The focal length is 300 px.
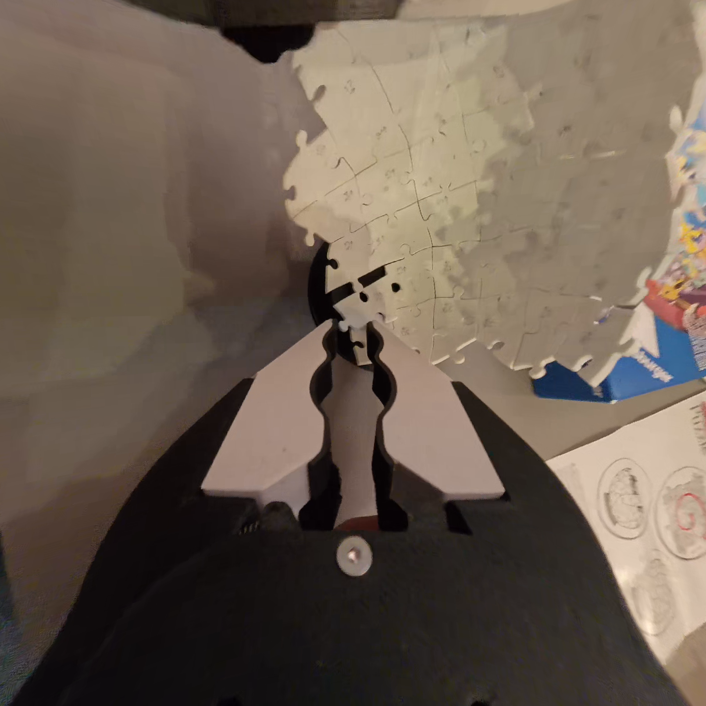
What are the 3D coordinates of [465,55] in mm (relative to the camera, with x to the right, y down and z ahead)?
(37, -97, 97)

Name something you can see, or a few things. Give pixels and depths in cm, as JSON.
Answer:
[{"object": "stand", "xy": [317, 282], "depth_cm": 16.0}, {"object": "white instruction sheet", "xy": [630, 535], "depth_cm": 20.0}]

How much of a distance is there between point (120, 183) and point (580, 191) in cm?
19.7

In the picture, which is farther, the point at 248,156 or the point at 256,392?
the point at 248,156

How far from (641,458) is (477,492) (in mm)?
231

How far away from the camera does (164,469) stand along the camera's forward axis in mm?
67

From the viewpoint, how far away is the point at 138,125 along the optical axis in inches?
5.85

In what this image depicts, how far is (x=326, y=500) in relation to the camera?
15.5 centimetres

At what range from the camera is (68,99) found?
142 millimetres

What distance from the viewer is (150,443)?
138mm

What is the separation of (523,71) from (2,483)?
24.8cm

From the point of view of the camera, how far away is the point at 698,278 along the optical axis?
16.2cm

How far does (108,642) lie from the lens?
1.59 inches

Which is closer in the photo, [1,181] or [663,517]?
[1,181]

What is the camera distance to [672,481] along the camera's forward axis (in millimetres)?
212

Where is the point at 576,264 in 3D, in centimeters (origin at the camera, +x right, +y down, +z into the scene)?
(7.9, -3.1, 10.5)

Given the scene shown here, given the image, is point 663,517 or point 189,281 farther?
point 663,517

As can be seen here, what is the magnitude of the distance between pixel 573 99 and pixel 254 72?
6.42 inches
